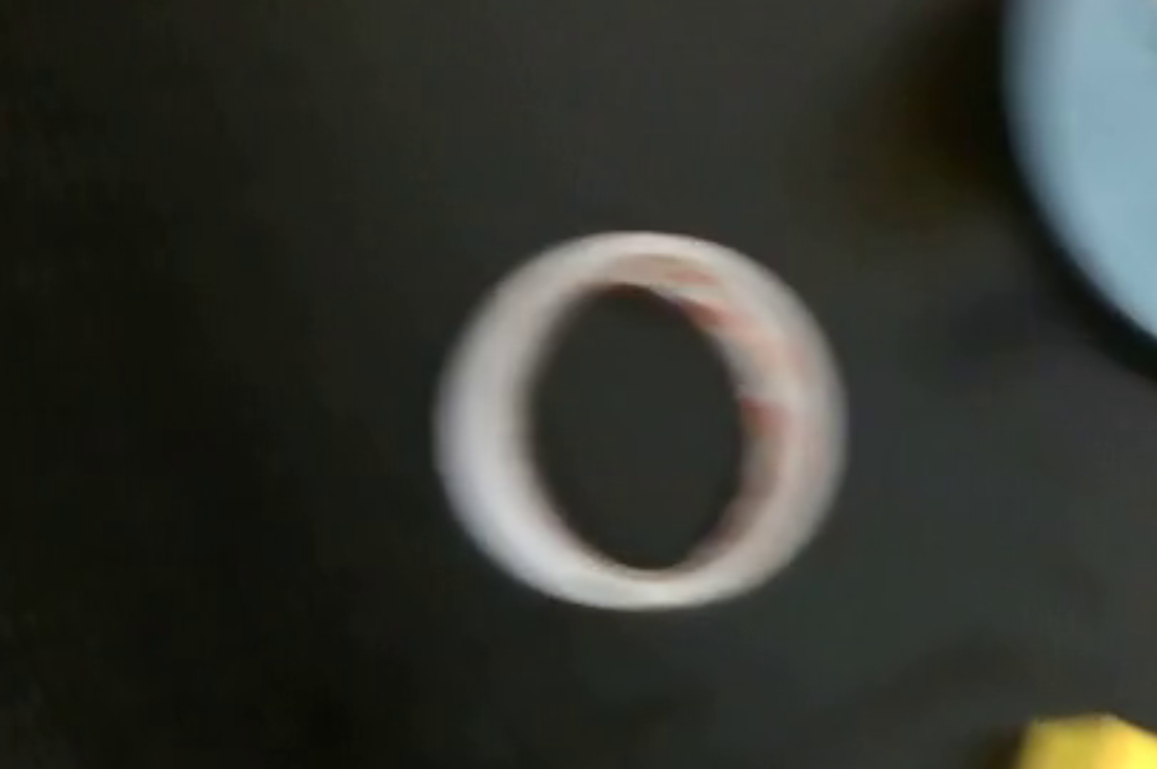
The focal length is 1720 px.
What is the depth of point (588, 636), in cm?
45.0
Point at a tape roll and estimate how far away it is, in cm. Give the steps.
Location: (759, 326)
Edges: (639, 234), (639, 608)
Size in pixels = 608 − 234 = 374 px
Physical size ≈ 10.1 cm
Depth = focal length × physical size / size in pixels = 1720 × 10.1 / 374 = 46.4 cm
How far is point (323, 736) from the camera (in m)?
0.412
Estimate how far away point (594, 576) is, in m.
0.449
